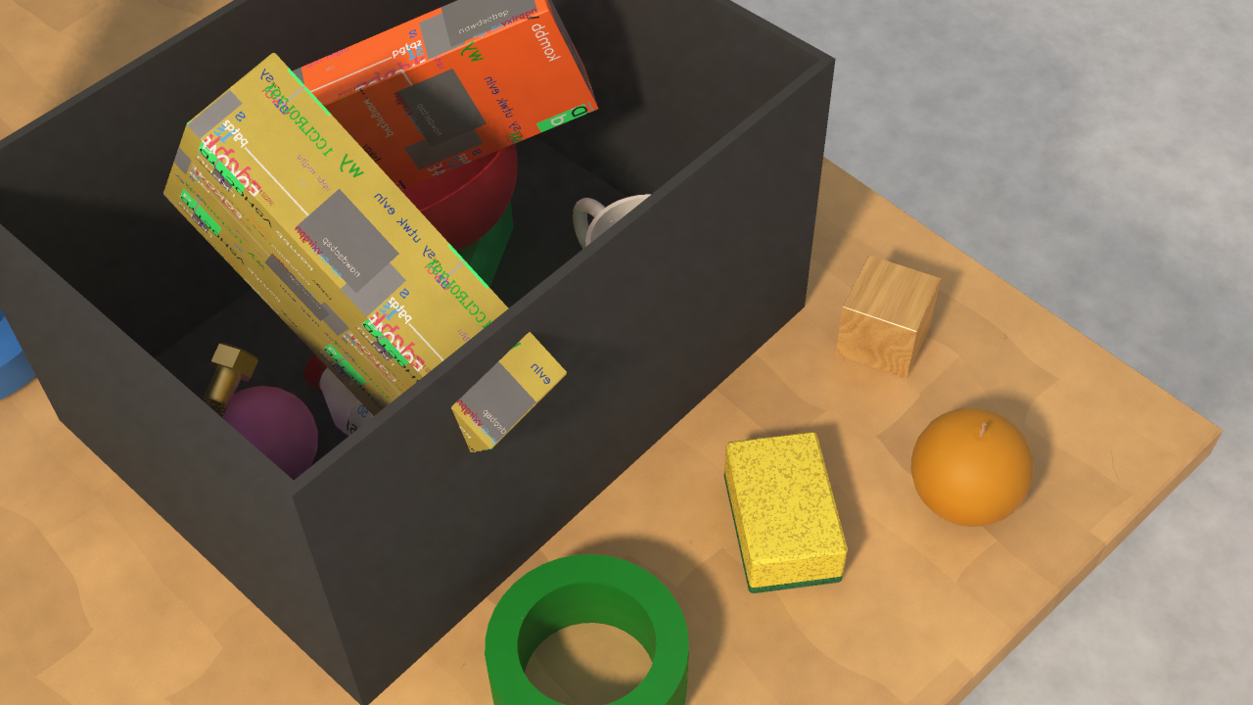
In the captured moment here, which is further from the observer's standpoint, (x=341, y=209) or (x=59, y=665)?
(x=59, y=665)

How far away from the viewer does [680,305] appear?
883 mm

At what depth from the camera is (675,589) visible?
35.35 inches

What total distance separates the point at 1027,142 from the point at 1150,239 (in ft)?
0.824

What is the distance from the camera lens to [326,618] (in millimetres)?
781

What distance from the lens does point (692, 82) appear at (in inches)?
37.75

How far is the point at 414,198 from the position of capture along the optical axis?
101.1cm

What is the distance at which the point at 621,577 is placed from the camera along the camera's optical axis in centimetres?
84.9

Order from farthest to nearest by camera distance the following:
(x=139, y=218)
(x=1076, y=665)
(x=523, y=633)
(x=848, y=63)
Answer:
(x=848, y=63) → (x=1076, y=665) → (x=139, y=218) → (x=523, y=633)

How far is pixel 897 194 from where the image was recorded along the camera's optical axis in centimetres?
226.0

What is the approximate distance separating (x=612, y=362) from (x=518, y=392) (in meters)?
0.108

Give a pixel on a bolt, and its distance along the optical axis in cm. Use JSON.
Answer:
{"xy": [228, 375], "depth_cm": 89.8}

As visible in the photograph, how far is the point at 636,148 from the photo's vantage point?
1.049 meters

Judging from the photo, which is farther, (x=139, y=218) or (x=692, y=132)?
(x=692, y=132)

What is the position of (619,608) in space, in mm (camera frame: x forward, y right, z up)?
(863, -4, -147)

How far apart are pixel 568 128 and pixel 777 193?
0.247 metres

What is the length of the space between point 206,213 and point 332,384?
0.527 feet

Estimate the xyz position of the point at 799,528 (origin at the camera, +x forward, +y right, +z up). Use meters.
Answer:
(0.881, 0.101, -0.103)
